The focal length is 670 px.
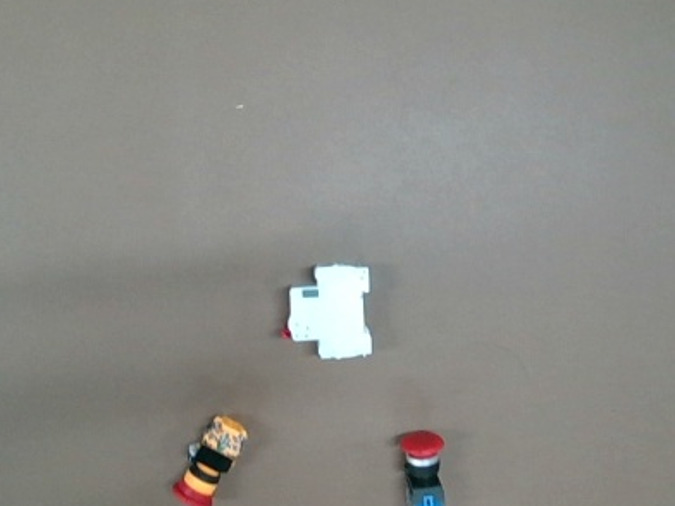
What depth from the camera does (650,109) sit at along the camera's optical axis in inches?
23.00

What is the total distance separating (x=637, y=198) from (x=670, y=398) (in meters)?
0.19

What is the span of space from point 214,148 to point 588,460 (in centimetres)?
44.0

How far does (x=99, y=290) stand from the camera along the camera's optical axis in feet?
1.89

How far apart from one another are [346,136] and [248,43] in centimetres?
11.2

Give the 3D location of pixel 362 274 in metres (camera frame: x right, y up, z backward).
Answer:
(0.021, -0.018, -0.550)

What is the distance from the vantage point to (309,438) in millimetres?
593

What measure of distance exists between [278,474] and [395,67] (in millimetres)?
373

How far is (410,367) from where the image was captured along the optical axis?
592mm

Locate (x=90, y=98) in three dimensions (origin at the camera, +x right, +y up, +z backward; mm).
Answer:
(-207, 129, -567)

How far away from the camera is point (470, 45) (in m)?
0.58

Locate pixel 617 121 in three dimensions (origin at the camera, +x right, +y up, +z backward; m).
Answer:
(0.246, 0.115, -0.584)

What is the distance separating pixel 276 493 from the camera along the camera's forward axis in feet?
1.95

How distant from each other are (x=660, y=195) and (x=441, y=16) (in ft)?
0.82

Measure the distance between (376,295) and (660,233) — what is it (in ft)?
0.86

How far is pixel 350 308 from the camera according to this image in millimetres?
552

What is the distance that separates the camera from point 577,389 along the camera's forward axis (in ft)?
1.97

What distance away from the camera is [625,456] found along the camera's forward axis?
0.60 meters
